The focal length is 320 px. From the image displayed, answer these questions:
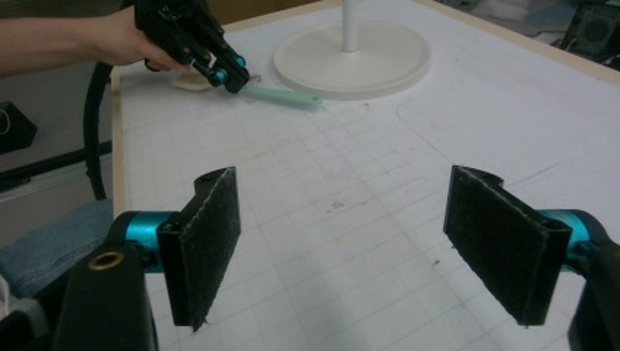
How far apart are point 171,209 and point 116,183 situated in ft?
0.246

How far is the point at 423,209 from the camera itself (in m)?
0.247

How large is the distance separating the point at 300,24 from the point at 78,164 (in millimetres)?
1244

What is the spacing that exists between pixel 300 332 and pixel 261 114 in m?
0.237

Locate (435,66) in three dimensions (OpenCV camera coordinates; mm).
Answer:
(158, -137, 401)

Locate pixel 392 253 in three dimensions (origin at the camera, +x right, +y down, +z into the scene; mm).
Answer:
(58, 56, 223)

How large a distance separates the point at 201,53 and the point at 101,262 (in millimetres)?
332

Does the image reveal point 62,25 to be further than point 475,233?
Yes

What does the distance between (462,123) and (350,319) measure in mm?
225

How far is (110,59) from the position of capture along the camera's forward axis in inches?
14.52

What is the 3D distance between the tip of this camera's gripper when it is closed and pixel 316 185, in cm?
16.3

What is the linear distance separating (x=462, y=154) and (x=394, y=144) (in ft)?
0.201

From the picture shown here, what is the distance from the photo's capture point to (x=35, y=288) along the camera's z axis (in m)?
0.309

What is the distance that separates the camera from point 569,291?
0.194 meters

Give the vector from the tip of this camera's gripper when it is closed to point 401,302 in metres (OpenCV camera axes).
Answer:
(0.048, 0.074, 0.086)

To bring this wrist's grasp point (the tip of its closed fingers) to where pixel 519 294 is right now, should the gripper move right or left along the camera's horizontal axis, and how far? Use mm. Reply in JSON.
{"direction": "right", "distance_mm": 39}

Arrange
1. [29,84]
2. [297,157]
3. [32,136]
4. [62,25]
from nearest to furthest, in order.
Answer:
[297,157] < [62,25] < [32,136] < [29,84]

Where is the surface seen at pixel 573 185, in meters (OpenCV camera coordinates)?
(0.210, 0.008, 0.251)

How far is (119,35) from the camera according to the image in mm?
350

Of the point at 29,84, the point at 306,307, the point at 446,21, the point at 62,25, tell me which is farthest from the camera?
the point at 29,84

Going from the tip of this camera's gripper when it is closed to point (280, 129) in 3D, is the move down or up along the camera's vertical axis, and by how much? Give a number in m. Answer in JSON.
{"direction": "up", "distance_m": 0.054}

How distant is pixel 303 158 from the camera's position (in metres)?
0.300

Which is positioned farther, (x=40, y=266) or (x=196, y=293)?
(x=40, y=266)

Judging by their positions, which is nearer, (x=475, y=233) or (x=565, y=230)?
(x=565, y=230)

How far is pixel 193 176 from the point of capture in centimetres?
29.6

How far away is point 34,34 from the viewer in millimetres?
351

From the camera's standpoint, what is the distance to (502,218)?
0.077 meters
